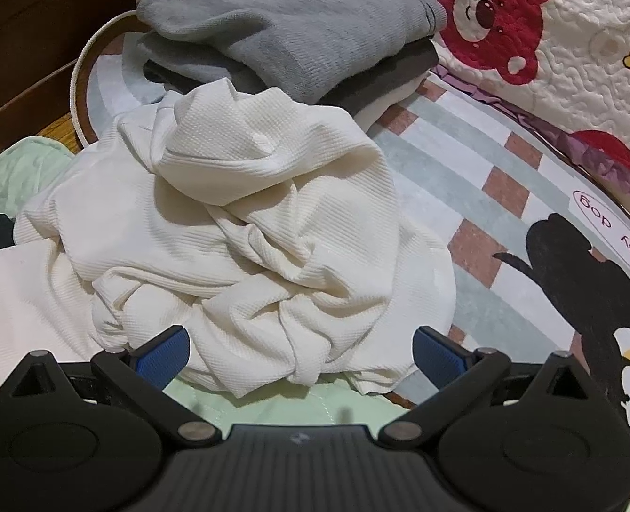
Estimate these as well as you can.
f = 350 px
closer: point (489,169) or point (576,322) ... point (576,322)
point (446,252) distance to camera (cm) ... 36
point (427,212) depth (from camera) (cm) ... 39
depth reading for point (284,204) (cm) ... 27
